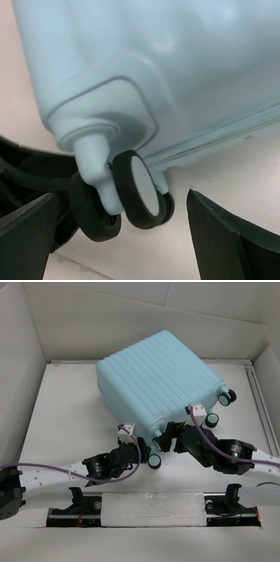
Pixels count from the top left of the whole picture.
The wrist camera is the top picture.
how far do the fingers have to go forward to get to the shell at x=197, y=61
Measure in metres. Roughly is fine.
Around 0.06 m to go.
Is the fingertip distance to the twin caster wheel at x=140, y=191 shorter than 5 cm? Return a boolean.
True
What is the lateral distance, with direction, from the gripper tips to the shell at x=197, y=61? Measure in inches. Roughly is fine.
Looks like 2 in to the right.
